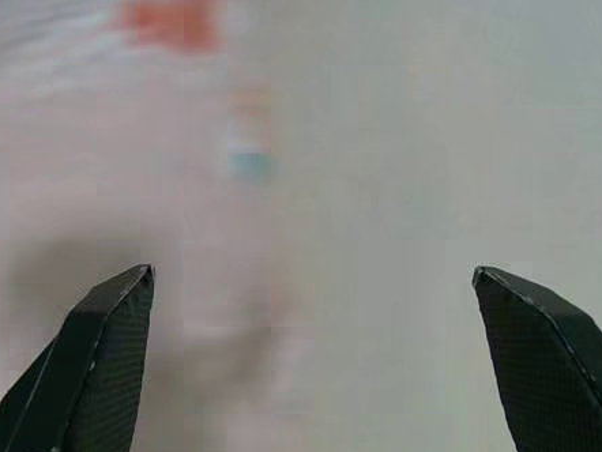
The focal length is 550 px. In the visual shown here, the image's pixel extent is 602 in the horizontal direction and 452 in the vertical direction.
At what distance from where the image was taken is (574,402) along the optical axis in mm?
80

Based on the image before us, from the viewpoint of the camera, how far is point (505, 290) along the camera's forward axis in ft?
0.327

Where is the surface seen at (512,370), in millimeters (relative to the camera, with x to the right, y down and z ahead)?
(37, 26, 101)

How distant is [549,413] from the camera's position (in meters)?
0.088

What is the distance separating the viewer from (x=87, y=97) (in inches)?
8.81

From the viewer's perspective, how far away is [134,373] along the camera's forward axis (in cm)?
9.6

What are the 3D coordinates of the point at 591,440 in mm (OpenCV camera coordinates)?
(39, 29, 76)

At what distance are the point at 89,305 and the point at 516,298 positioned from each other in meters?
0.070

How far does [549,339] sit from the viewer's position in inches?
3.34

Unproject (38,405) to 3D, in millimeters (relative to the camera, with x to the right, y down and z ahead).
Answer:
(-34, 23, 70)

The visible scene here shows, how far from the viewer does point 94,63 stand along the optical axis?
0.228 metres

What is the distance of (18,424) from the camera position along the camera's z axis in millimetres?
67

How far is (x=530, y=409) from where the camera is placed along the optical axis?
0.310 ft
